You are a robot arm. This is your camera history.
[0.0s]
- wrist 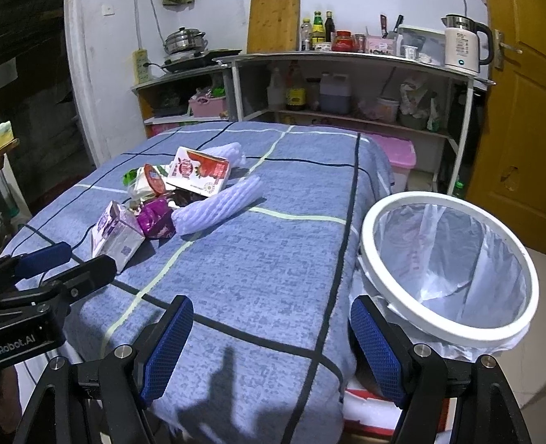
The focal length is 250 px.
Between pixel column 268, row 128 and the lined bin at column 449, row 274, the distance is 49.8 cm.
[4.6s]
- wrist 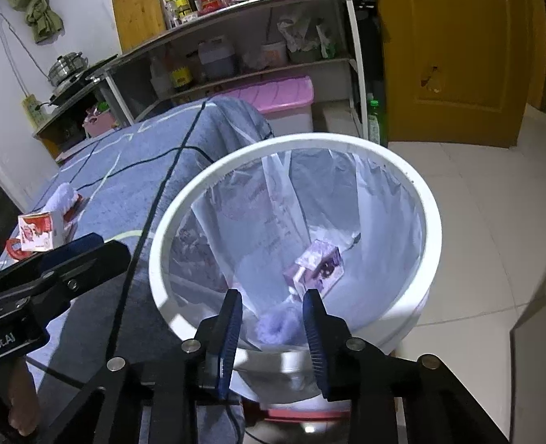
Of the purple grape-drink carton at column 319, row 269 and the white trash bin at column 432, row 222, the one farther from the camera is the purple grape-drink carton.
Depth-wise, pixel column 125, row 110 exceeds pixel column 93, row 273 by 82.9 cm.
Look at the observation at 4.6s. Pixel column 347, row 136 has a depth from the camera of 25.3 cm.
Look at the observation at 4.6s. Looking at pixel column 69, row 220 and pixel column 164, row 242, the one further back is pixel column 69, row 220.
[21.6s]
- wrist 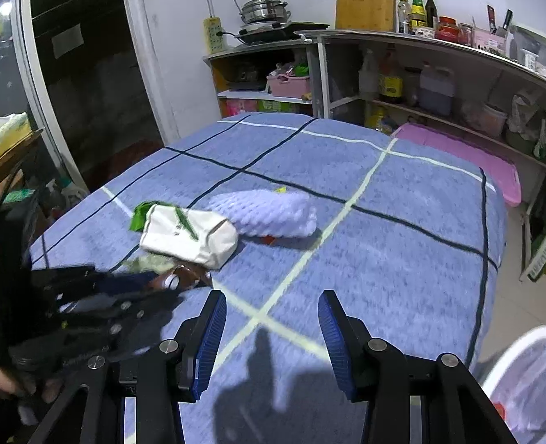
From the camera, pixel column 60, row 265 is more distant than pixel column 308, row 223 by 5.1 cm.
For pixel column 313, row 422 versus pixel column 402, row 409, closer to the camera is pixel column 402, row 409.
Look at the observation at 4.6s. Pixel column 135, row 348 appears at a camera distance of 15.8 cm.
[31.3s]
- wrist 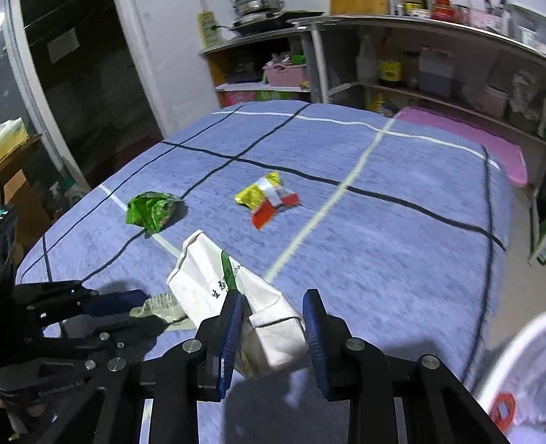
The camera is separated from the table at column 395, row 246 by 18.5 cm.
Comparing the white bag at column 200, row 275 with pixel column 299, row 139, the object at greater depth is pixel column 299, row 139.
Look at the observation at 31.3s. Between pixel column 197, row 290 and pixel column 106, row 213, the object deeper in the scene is pixel column 106, row 213.
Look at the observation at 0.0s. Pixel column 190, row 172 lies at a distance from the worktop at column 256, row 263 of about 15.0 cm.
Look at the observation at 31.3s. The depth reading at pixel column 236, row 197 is 26.8 cm.
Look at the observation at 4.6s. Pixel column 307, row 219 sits 33.6 cm from the camera.
